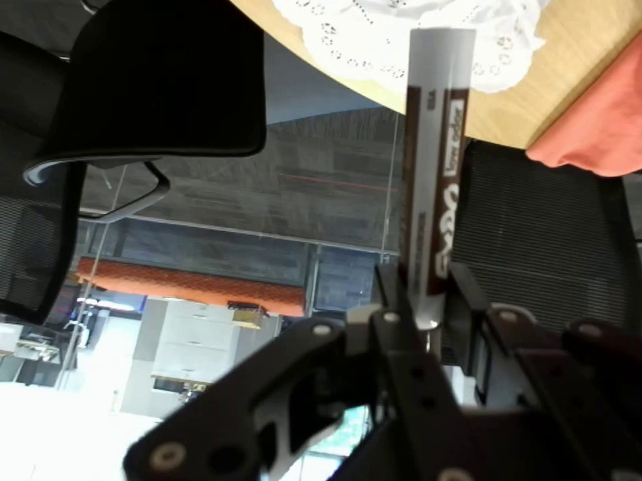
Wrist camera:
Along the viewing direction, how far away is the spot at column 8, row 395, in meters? 4.450 m.
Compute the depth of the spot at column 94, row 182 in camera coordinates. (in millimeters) 3242 mm.
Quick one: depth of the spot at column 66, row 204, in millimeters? 1460 mm.
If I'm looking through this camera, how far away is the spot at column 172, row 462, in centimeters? 8.1 cm.
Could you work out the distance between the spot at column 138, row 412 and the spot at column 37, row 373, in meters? 1.003 m.
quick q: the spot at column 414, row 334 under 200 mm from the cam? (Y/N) Y.
